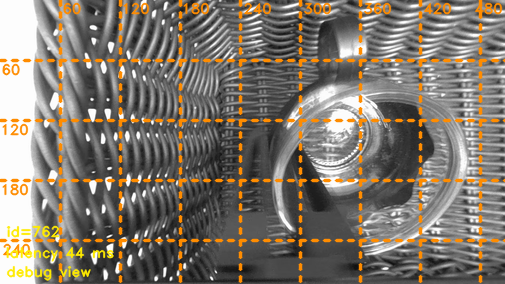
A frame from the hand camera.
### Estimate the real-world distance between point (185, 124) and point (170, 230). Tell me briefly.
Straight-line distance, point (185, 124) to point (170, 230): 5.5 cm.

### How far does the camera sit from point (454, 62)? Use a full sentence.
The photo places point (454, 62) at a depth of 16.3 cm.

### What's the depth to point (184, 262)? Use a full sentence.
Measured from the camera, point (184, 262) is 13.4 cm away.

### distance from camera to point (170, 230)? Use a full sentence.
The depth at point (170, 230) is 12.4 cm.

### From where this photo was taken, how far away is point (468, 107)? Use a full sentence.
The range from the camera to point (468, 107) is 16.2 cm.

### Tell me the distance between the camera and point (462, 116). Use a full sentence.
In camera coordinates, point (462, 116) has a depth of 16.3 cm.

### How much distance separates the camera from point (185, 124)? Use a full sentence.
From the viewpoint of this photo, point (185, 124) is 13.9 cm away.

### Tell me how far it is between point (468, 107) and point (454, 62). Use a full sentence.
A string stretched from point (468, 107) to point (454, 62) would measure 3.0 cm.

